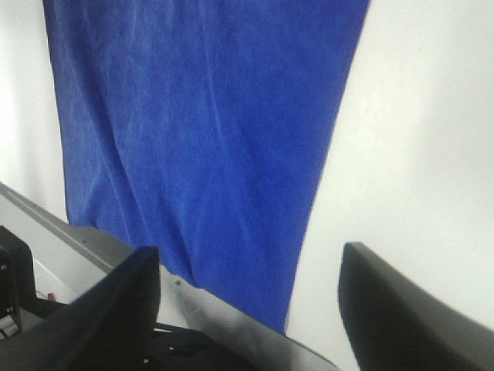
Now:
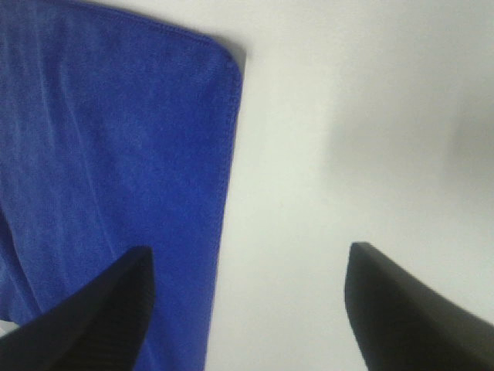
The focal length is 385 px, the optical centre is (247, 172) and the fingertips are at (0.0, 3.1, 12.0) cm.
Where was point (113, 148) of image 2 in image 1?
[236, 15]
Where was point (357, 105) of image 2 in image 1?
out of view
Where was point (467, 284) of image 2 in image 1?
out of view
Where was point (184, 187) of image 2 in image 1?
[308, 47]
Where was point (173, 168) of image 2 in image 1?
[299, 28]
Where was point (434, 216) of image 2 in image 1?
out of view
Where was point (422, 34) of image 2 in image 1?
out of view
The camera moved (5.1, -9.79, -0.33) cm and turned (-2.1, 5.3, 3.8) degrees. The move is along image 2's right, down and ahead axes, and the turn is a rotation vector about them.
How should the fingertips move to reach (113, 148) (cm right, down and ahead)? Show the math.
In image 1: (236, 15)
Lens distortion: small
Without the rotation = (236, 15) rotated by (2.1, -5.3, -3.8) degrees = (189, -1)
Shift in y = -1 - 148 = -149 px
Pixels from centre = -1 - 172 = -173 px
Depth = (focal length × move down - pixels from centre × move ahead) / shift = (385 × (-9.79) - (-173) × (-0.33)) / (-149) = (-3769.15 - 57.09) / (-149) = -3826.24 / (-149) = 25.7 cm
Right of the camera = (x - centre x) × depth / focal length = (113 - 247) × 25.7 / 385 = -8.9 cm
Down from the camera = (y - centre y) × depth / focal length = (148 - 172) × 25.7 / 385 = -1.6 cm
From the fingertips = (right, down, depth) - fingertips = (-8.9, -1.6, 25.7) - (0.0, 3.1, 12.0) = (-8.9, -4.7, 13.7) cm
Would closing now pinch that exact spot? no
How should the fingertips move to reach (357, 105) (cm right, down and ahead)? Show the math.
In image 1: out of view, so can't triangulate
Depth ≈ 18.5 cm
Right of the camera = (x - centre x) × depth / focal length = (357 - 247) × 18.5 / 385 = 5.3 cm
Down from the camera = (y - centre y) × depth / focal length = (105 - 172) × 18.5 / 385 = -3.2 cm
From the fingertips = (right, down, depth) - fingertips = (5.3, -3.2, 18.5) - (0.0, 3.1, 12.0) = (5.3, -6.3, 6.5) cm
Would closing now pinch that exact spot? no
